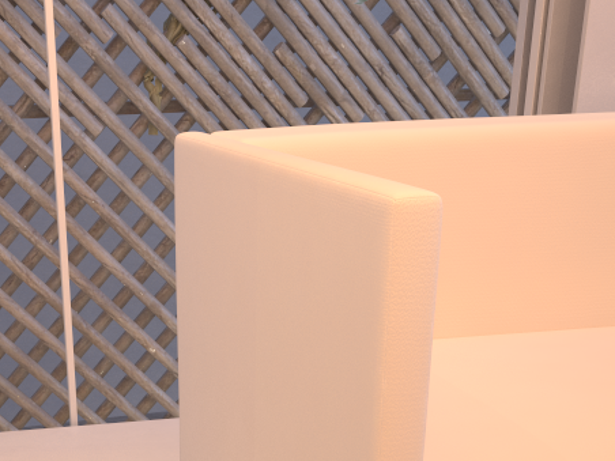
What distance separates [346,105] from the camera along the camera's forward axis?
301 centimetres

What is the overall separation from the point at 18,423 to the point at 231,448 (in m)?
2.11

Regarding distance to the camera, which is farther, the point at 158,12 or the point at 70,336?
the point at 158,12

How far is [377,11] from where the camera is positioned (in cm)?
447

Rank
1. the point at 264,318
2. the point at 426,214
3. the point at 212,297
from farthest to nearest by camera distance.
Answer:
the point at 212,297 > the point at 264,318 > the point at 426,214

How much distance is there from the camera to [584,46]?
1.39m

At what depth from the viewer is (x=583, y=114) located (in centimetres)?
108

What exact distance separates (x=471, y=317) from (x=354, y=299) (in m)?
0.36

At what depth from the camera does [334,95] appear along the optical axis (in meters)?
3.00

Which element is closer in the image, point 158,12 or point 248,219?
point 248,219

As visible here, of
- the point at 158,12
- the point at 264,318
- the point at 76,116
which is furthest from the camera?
the point at 158,12

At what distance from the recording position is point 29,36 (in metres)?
2.68

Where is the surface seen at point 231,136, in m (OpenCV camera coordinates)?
(-0.06, -0.07, 0.95)

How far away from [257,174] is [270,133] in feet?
0.66

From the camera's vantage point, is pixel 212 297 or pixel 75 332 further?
pixel 75 332

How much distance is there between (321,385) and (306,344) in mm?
34

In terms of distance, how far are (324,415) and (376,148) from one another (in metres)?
0.35

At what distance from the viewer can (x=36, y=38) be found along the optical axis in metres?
2.68

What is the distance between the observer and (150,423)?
1367 mm

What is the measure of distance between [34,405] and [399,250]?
2373mm

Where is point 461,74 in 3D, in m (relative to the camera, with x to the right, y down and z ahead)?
(0.37, -0.35, 3.14)

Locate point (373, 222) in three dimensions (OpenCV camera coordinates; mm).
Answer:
(30, -2, 559)

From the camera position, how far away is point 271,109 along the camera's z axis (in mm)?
2937
